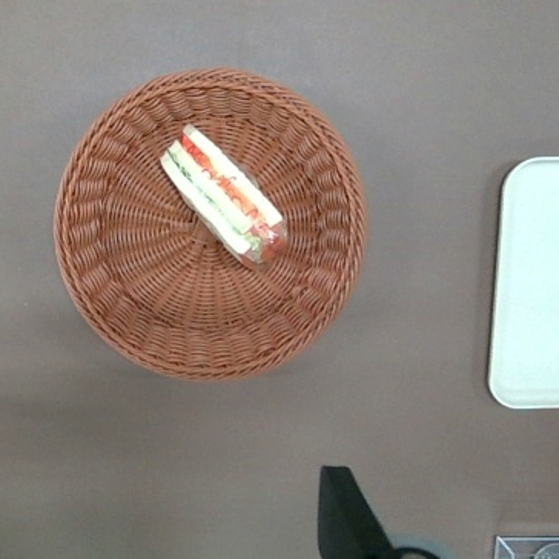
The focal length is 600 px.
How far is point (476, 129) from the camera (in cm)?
59.4
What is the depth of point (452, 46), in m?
0.580
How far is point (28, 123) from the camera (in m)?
0.598
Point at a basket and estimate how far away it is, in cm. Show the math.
Position in the image: (149, 277)
Edges: (210, 69), (210, 378)
Size in the image = 378 − 69 = 309 px
True size ≈ 28.9 cm
Depth = focal length × true size / size in the image = 600 × 28.9 / 309 = 56.1 cm
